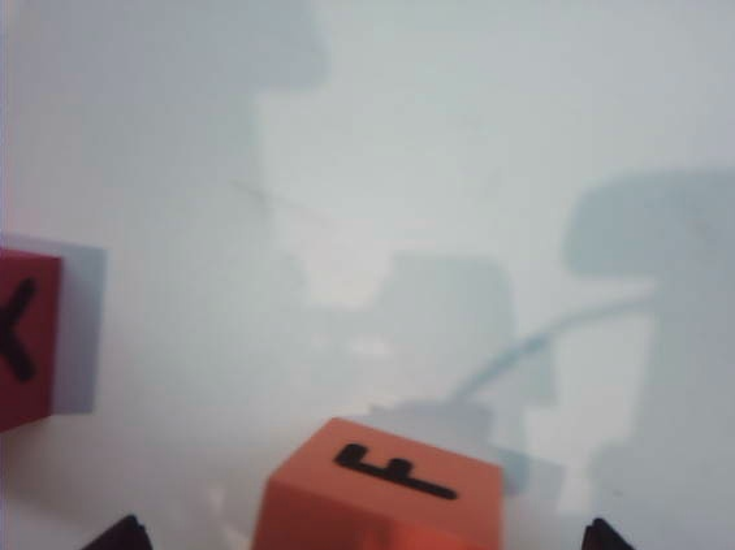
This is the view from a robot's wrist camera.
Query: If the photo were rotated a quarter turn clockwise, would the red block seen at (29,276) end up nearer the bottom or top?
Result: top
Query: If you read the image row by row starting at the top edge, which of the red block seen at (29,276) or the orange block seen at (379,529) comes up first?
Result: the red block
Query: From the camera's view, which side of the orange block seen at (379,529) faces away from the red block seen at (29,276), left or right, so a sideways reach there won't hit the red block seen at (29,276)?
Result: right
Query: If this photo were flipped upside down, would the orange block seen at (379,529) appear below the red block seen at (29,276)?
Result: no
